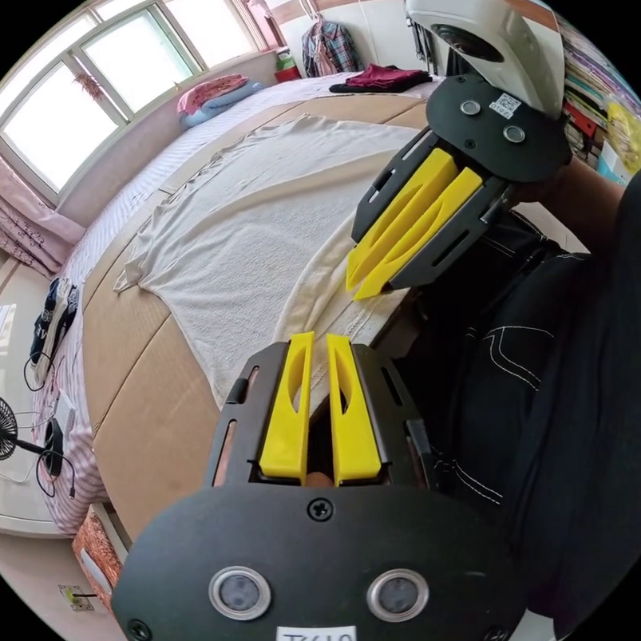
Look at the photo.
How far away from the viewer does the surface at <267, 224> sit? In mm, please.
357 mm.
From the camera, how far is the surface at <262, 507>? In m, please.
0.04 m.
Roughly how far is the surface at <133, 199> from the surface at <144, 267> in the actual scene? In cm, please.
121 cm.
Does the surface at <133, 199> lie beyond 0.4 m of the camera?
Yes.
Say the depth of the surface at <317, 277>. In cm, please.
27 cm.
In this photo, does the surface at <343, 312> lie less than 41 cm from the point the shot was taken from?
Yes.
